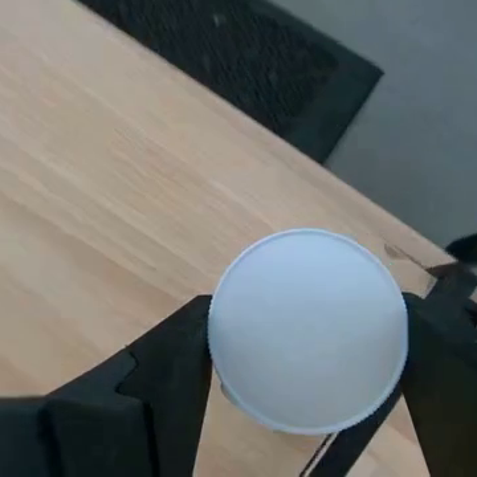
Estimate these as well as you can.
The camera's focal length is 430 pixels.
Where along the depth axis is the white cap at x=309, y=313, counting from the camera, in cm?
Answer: 9.2 cm
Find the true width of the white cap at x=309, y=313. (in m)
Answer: 0.042 m
